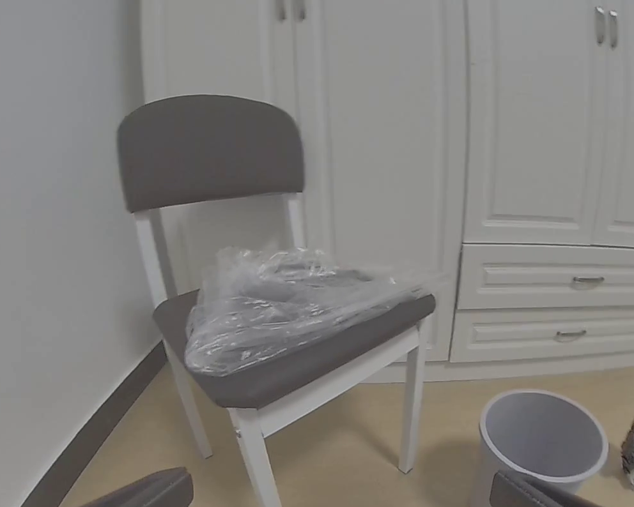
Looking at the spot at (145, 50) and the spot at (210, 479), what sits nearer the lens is the spot at (210, 479).
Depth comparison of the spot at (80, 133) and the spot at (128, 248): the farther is the spot at (128, 248).
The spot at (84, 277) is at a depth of 0.82 metres.
